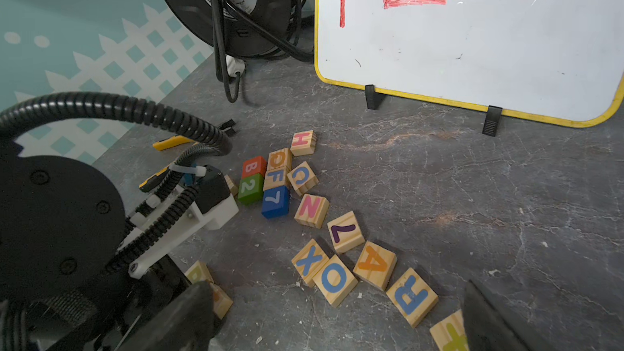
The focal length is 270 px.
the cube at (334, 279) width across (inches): 1.2
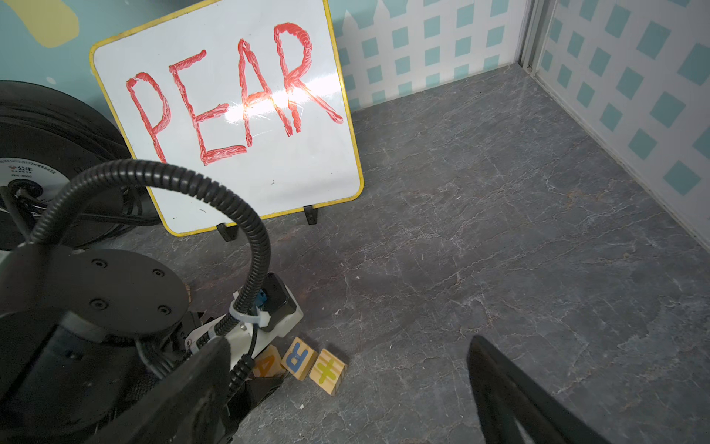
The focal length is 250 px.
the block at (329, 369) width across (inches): 1.3
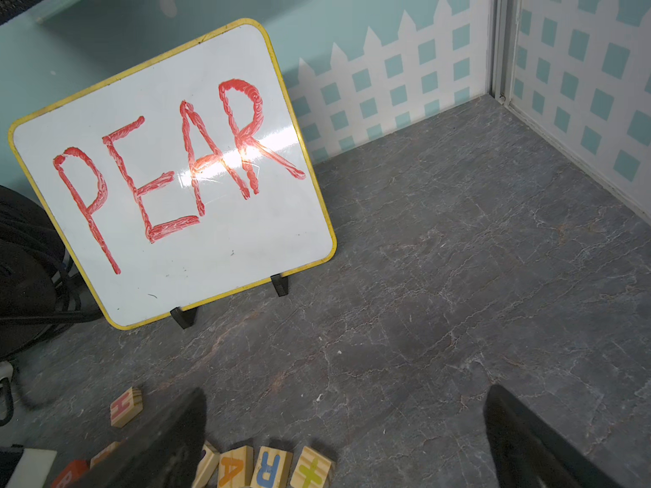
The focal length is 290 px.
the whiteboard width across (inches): 13.7
